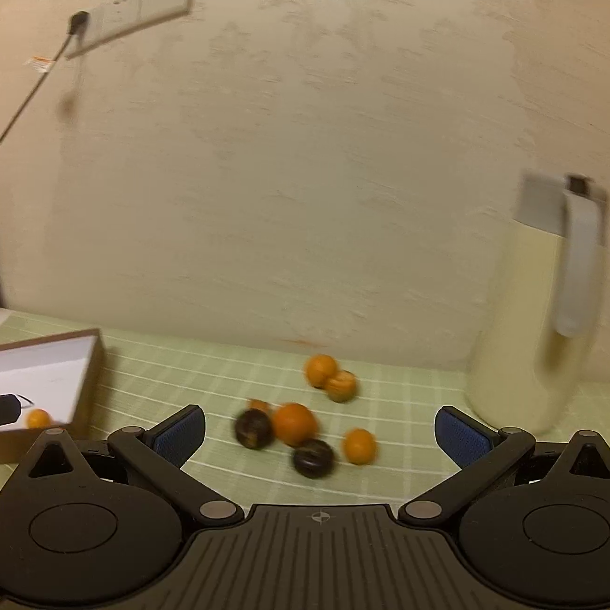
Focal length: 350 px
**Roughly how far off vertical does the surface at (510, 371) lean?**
0 deg.

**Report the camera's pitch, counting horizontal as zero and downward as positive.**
24 deg.

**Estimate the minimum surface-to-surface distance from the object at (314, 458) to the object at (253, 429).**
3.4 cm.

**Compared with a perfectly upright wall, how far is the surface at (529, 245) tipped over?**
11 deg.

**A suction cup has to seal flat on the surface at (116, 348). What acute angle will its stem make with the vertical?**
0 deg.

